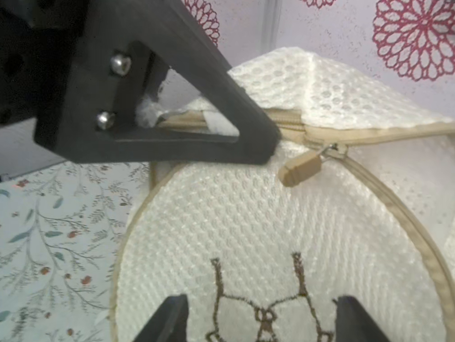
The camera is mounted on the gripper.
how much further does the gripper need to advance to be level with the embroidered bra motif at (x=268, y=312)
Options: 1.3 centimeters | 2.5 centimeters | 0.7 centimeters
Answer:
2.5 centimeters
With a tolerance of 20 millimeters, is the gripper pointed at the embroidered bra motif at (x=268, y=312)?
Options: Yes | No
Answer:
No
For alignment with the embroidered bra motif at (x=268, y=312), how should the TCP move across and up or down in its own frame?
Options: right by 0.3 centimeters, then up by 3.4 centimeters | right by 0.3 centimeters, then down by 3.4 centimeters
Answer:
right by 0.3 centimeters, then down by 3.4 centimeters
